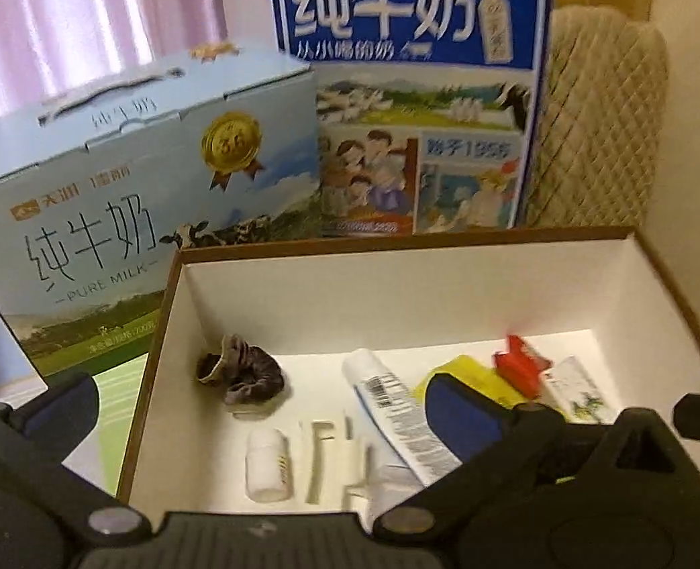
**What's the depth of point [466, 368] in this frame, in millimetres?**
That's 393 millimetres.

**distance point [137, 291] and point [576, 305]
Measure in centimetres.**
About 35.6 centimetres, straight-line.

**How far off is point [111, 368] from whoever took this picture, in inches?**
The depth is 15.4 inches.

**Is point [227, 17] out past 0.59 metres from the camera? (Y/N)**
Y

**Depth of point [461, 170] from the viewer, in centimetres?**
Roughly 44.6 centimetres from the viewpoint.

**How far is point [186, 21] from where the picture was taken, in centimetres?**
It's roughly 107.6 centimetres from the lens.

